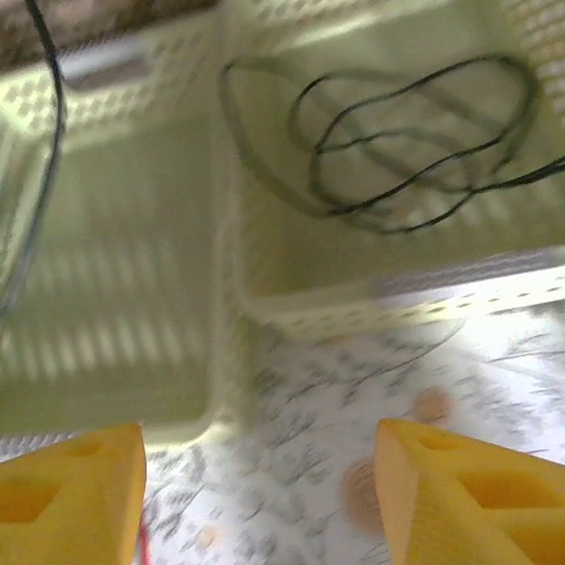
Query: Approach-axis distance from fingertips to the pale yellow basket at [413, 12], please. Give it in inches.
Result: 15.2 inches forward.
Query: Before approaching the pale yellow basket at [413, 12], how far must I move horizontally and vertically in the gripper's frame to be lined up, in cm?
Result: To center the pale yellow basket at [413, 12] on the tool axis, the gripper moves 13.4 centimetres right and 8.0 centimetres up.
